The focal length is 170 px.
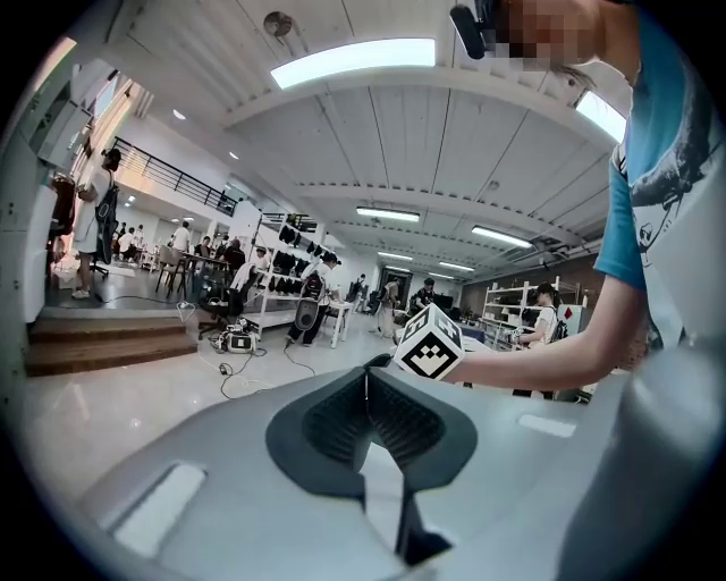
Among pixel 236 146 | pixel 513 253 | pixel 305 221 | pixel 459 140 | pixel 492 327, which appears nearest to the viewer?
pixel 459 140

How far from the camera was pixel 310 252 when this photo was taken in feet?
10.891

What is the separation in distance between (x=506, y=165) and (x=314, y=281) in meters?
2.888

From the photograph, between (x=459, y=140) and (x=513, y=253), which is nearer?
(x=459, y=140)

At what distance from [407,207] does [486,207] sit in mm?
1387

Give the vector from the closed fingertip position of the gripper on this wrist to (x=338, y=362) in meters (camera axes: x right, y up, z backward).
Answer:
(-0.376, -1.010, -2.131)

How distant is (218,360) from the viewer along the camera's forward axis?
1391mm

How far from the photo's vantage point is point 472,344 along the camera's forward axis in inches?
64.84

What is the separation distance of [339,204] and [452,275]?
3.615 m

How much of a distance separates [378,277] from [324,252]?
71.30 inches

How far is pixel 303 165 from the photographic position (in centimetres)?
236.6

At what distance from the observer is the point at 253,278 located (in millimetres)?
2288

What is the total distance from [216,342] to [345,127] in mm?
2927

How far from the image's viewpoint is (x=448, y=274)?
468.5 cm

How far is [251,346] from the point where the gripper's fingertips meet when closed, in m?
2.231

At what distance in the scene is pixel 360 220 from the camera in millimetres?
4203

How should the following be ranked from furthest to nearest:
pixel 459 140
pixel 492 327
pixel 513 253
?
1. pixel 492 327
2. pixel 513 253
3. pixel 459 140

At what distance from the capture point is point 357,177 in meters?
2.535

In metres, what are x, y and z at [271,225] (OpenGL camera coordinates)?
(-1.682, 1.095, -2.770)

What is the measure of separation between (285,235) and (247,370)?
1990 millimetres

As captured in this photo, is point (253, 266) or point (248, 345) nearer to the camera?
point (248, 345)

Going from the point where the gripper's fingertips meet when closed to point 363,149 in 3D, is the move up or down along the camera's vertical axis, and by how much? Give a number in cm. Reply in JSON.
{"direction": "up", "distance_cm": 183.0}

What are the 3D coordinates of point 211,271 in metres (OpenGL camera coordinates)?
(-2.814, 0.261, -2.518)

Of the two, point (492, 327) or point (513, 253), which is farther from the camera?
point (492, 327)

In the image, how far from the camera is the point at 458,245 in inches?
153.90

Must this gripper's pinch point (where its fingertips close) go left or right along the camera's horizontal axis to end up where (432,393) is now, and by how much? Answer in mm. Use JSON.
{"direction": "right", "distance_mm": 25}

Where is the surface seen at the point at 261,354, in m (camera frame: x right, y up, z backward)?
(-1.283, -0.852, -1.851)
